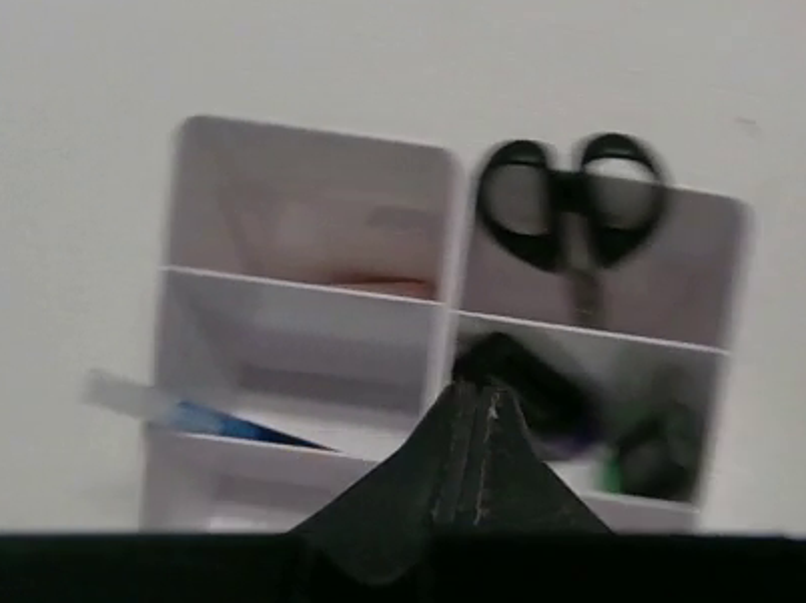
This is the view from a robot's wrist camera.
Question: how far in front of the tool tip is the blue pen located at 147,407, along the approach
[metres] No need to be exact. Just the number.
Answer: 0.06

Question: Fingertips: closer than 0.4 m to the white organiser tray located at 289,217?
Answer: yes

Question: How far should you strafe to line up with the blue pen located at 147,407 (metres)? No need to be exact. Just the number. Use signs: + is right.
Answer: -0.11

